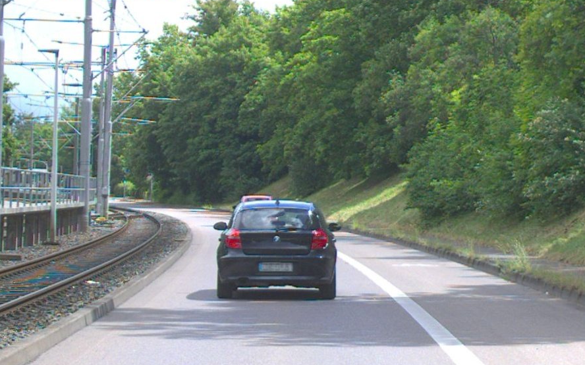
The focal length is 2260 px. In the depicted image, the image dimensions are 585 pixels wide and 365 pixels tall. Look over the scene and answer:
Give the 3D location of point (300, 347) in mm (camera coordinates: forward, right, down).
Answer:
(22161, 76, 1614)

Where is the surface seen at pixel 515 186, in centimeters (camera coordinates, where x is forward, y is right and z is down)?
(6077, 601, 11)

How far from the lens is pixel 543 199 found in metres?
59.3

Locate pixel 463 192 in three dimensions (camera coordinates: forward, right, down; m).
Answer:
(72.20, 5.47, 0.32)

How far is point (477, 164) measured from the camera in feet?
234

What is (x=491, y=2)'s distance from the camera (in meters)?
79.0

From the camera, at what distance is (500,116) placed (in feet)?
222

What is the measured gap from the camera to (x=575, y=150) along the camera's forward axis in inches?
2090

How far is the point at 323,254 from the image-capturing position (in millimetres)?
31266

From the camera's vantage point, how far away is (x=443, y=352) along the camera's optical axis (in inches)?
865

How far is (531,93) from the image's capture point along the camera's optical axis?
63.9 m

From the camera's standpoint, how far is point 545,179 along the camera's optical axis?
194ft
